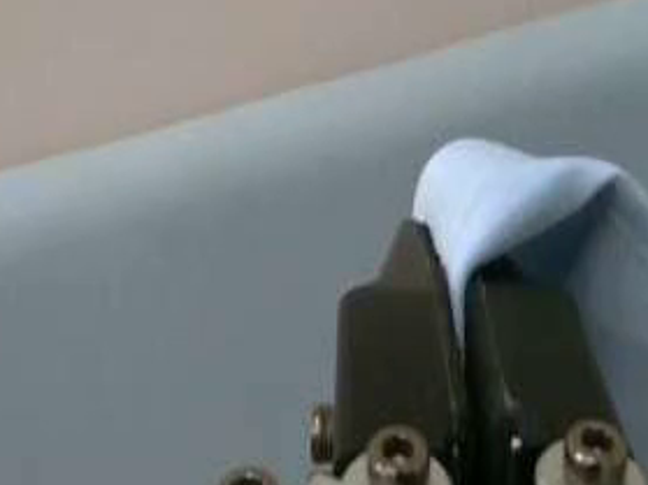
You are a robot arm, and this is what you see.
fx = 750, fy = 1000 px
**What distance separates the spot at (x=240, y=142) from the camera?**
about 64.9 centimeters

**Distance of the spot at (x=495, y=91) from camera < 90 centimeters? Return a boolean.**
true

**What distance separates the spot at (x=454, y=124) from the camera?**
about 61.4 centimeters

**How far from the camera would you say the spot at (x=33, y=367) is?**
about 67.2 centimeters

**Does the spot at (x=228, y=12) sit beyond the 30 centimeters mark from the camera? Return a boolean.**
true

